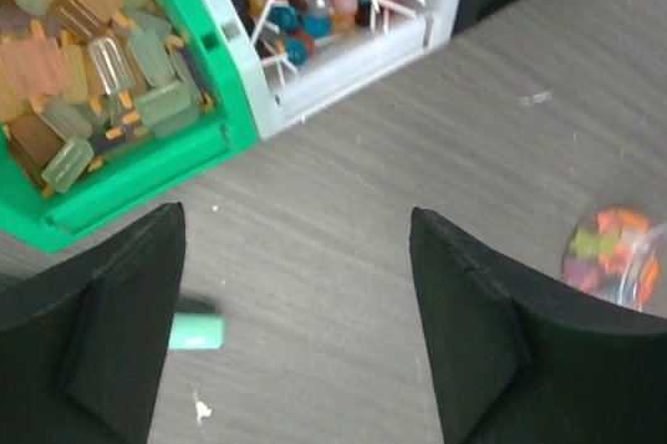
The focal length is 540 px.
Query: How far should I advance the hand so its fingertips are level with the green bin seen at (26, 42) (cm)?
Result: 12 cm
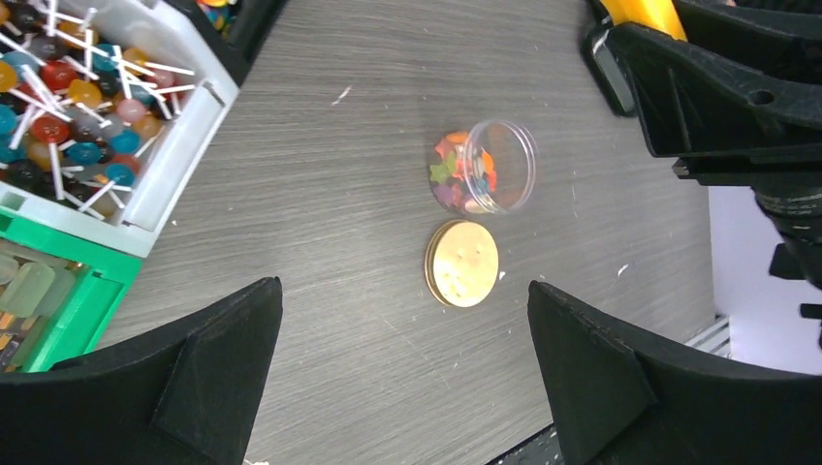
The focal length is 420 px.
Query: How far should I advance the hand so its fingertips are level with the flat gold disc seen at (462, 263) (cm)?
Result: 15 cm
